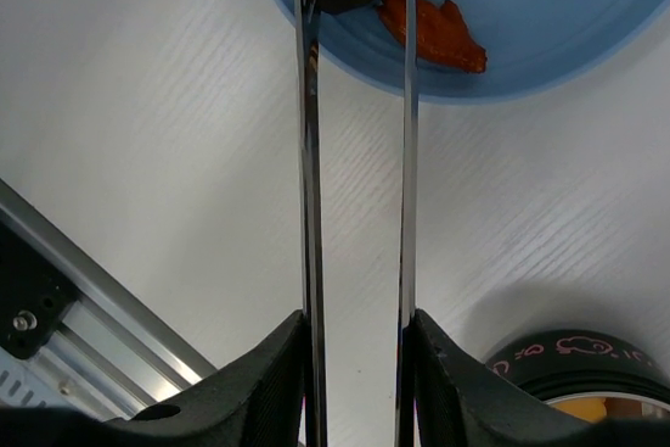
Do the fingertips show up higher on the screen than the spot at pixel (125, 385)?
Yes.
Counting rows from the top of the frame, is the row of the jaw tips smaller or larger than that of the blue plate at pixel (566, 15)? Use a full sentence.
The row number is larger for the jaw tips.
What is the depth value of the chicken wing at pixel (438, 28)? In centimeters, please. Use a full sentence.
The range from the camera to the chicken wing at pixel (438, 28) is 20.6 cm.
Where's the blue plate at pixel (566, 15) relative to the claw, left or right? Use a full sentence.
Horizontally, the blue plate at pixel (566, 15) is offset from the gripper to the right.
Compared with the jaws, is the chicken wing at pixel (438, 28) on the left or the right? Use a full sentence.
With respect to the fingers, the chicken wing at pixel (438, 28) is located on the right.
